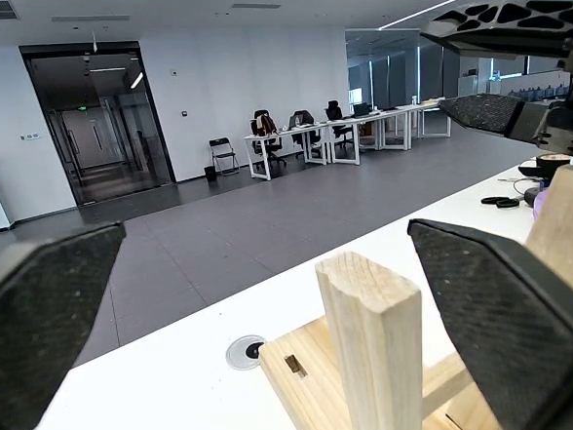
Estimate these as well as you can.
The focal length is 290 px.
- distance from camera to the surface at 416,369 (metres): 0.126
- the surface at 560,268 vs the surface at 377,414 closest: surface at 377,414
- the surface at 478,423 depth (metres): 0.239
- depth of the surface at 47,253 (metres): 0.062
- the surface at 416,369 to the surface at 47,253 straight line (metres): 0.137
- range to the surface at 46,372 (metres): 0.059
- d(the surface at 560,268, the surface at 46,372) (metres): 0.229
